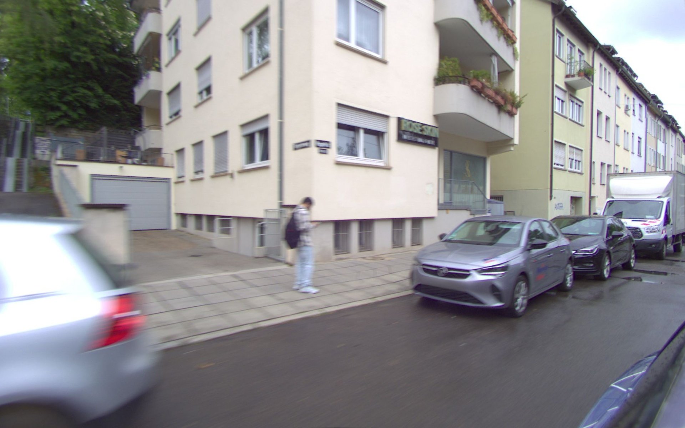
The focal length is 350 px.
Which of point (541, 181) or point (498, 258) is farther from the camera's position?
point (541, 181)

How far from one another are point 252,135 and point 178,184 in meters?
6.63

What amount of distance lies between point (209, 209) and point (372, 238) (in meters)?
7.02

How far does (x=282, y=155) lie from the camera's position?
9.52m

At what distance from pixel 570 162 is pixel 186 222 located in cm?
2091

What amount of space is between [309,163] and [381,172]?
2445 millimetres

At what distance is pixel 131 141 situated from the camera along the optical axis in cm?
2154

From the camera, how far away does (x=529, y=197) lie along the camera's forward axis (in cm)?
1929

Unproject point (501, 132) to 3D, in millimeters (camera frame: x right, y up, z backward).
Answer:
(6818, 3103, -14793)

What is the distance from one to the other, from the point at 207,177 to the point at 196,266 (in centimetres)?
628

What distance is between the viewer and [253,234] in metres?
11.4

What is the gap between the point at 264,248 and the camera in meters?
9.53

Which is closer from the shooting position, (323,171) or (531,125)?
(323,171)

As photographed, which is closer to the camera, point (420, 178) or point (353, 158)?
point (353, 158)

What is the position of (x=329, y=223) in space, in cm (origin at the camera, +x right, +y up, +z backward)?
(-20, -34, -904)

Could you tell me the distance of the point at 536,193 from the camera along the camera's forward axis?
62.4ft

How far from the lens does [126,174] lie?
1602 cm

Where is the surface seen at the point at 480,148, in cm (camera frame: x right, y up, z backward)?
(650, 270, -1614)

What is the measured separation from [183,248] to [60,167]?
687 cm

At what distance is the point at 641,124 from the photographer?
3326 cm

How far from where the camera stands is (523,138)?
19.5 metres

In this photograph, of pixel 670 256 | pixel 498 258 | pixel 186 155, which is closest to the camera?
pixel 498 258

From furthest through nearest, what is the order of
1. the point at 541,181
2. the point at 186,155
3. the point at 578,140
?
the point at 578,140
the point at 541,181
the point at 186,155
